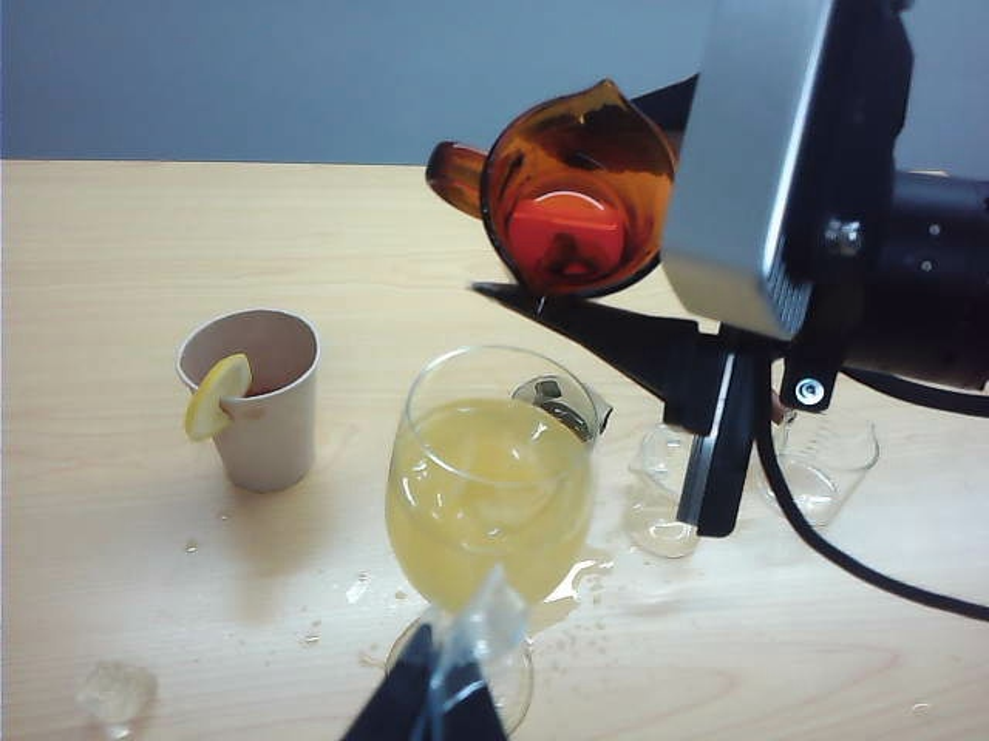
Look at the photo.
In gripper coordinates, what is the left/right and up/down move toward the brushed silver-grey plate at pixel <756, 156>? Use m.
0.051 metres to the right, 0.053 metres up
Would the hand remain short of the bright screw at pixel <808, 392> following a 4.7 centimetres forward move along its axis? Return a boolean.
true
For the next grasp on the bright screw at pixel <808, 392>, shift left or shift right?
right
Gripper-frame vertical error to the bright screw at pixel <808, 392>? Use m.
0.024 metres down
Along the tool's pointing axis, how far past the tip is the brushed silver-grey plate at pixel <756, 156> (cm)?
approx. 5.9 centimetres
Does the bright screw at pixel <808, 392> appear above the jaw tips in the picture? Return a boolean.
true
